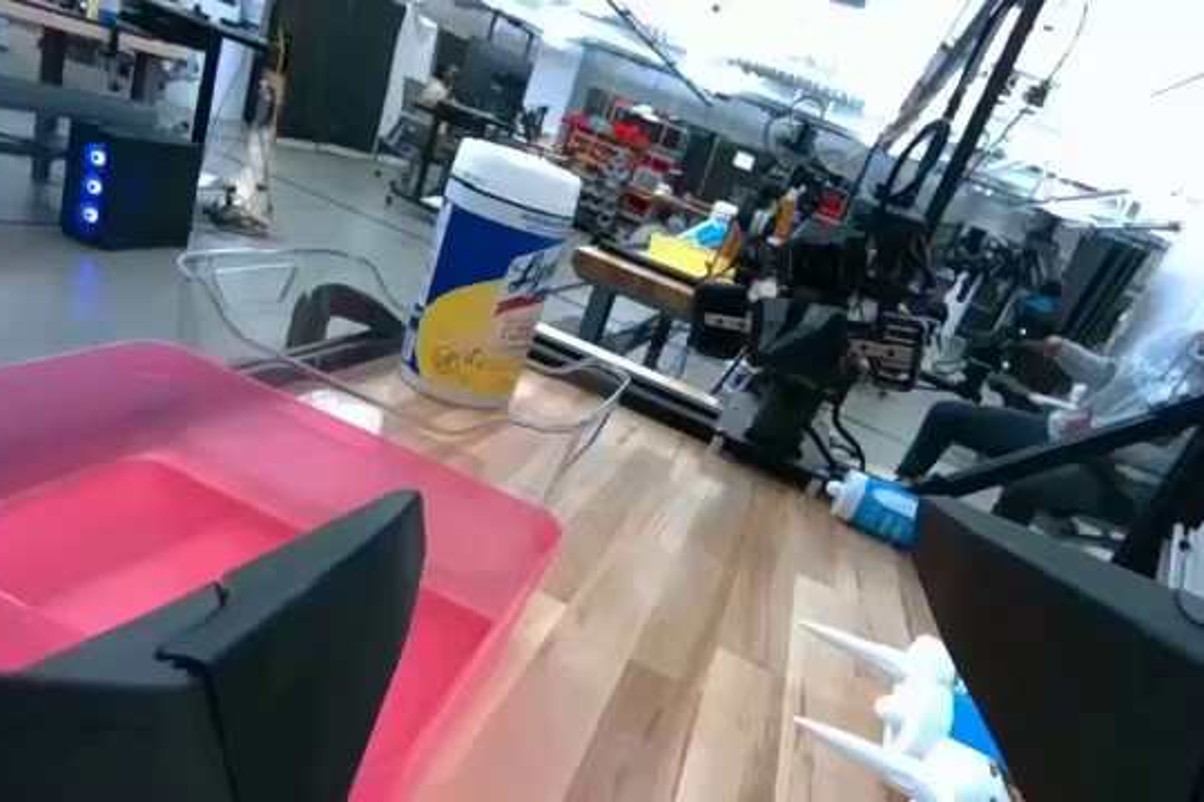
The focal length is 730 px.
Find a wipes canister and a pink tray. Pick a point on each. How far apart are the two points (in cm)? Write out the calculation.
Wipes canister: pixel (505, 221), depth: about 59.6 cm
Pink tray: pixel (117, 468), depth: about 39.0 cm
Difference across the image: about 25.9 cm
Depth difference = 59.6 - 39.0 = 20.6 cm
Distance = sqrt(difference across the image^2 + depth difference^2) = sqrt(25.9^2 + 20.6^2) = 33.1 cm
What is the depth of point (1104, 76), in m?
4.510
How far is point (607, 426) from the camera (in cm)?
74.5
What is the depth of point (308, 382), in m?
0.586
